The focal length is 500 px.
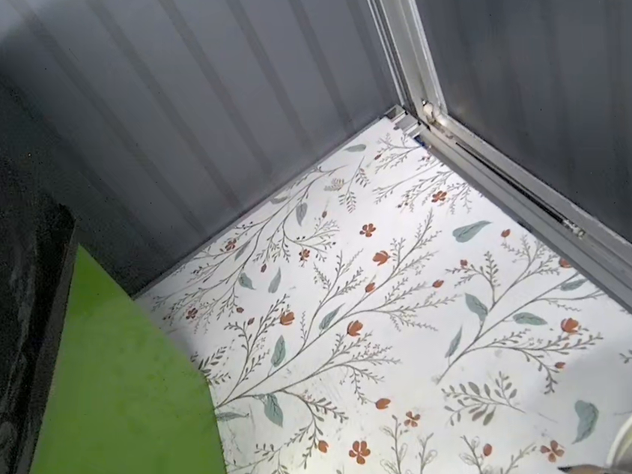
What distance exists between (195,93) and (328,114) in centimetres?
16.5

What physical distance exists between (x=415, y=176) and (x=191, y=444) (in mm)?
331

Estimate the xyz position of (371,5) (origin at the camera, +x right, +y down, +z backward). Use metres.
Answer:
(0.056, -0.234, -0.574)

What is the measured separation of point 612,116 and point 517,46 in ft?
0.320

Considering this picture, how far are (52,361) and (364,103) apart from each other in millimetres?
489

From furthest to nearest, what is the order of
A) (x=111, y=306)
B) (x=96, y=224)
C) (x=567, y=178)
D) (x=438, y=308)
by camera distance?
(x=96, y=224)
(x=567, y=178)
(x=438, y=308)
(x=111, y=306)

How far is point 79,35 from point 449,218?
0.388 m

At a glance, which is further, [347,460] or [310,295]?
[310,295]

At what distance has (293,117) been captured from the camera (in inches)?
24.10

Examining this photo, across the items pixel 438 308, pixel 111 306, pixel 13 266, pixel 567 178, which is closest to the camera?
pixel 13 266

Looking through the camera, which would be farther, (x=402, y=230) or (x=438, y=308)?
(x=402, y=230)

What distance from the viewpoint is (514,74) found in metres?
0.458

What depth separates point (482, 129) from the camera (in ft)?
1.901

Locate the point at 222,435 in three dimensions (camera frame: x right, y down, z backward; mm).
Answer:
(-86, 167, -436)

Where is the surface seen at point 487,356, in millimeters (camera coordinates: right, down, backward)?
(126, 85, -386)

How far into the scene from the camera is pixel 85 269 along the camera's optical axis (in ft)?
1.147

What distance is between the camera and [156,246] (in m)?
0.632

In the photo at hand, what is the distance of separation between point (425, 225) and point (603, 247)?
0.147 m

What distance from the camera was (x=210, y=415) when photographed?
43.8 cm

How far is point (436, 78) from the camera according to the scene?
61.5cm

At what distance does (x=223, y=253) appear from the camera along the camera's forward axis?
1.950 ft

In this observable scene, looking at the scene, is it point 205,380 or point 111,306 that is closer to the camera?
point 111,306

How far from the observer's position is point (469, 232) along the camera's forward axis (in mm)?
464
